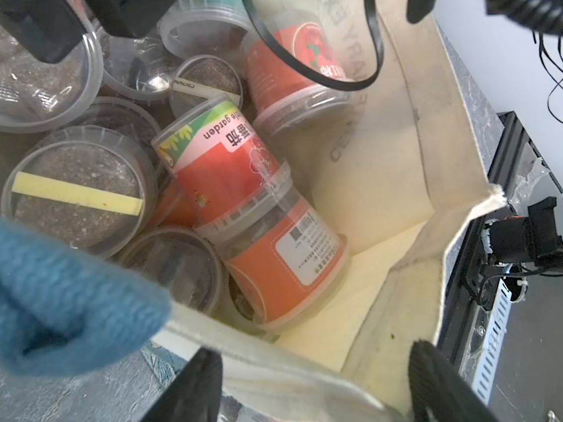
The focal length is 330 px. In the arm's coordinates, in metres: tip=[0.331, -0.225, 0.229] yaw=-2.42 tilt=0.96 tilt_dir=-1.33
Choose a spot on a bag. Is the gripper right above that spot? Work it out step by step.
Bag: pixel (389, 171)
Going straight down, the gripper lands at: (164, 321)
Gap right in the picture ≈ 0.104 m
Gap up in the picture ≈ 0.091 m
Picture right, in the arm's axes = (cos(yaw), sin(yaw)) = (cos(-2.42), sin(-2.42)) = (-0.751, -0.661)
Picture up, in the arm's axes = (-sin(yaw), cos(yaw)) = (0.661, -0.751)
Move = gap right × picture right + gap up × picture up = 0.104 × (-0.751, -0.661) + 0.091 × (0.661, -0.751) = (-0.018, -0.137) m
New position = tip + move = (0.331, -0.225) + (-0.018, -0.137) = (0.313, -0.362) m
Length of the move = √((-0.018)² + (-0.137)²) = 0.138 m
Lined up (within 0.02 m)? 0.138 ≥ 0.02, so no
